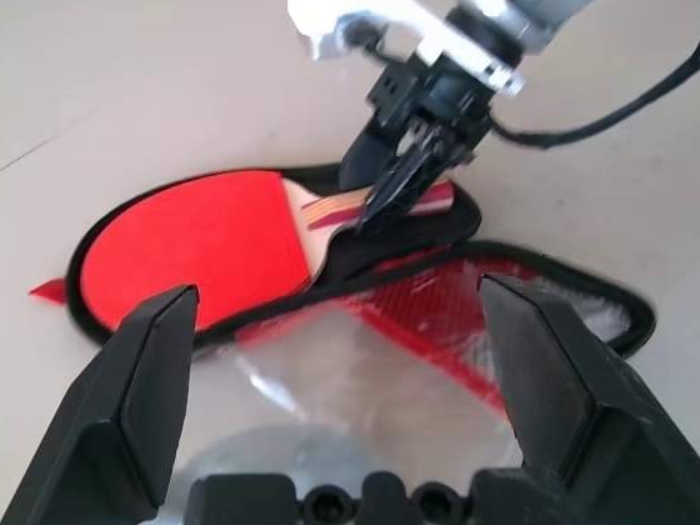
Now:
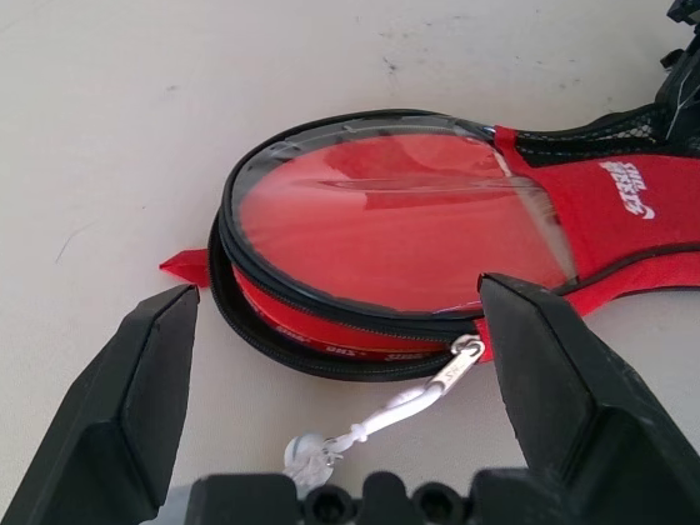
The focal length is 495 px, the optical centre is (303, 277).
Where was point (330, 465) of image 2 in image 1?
hidden
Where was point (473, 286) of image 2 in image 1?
hidden
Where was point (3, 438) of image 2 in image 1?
hidden
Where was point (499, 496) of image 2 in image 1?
on the gripper
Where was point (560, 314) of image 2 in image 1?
on the gripper
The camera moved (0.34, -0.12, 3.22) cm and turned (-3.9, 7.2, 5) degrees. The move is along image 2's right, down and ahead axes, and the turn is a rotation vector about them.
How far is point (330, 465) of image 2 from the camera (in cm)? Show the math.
Match in image 1: hidden, so can't triangulate
Estimated depth ≈ 18.9 cm
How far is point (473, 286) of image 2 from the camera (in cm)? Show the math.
Match in image 1: hidden, so can't triangulate
Estimated depth ≈ 22.8 cm
